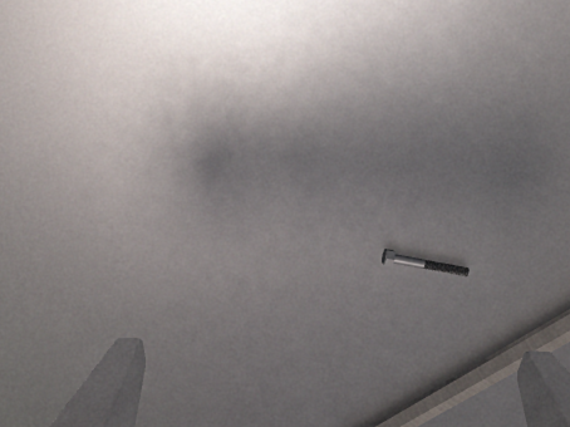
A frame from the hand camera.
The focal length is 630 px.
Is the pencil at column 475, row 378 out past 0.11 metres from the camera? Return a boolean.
true
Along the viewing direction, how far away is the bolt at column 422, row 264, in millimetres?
194 millimetres
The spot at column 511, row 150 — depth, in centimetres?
17.3 centimetres
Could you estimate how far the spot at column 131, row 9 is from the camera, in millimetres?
153 millimetres
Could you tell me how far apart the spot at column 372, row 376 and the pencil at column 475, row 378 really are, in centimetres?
3.6 centimetres
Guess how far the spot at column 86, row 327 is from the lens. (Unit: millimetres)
222 millimetres
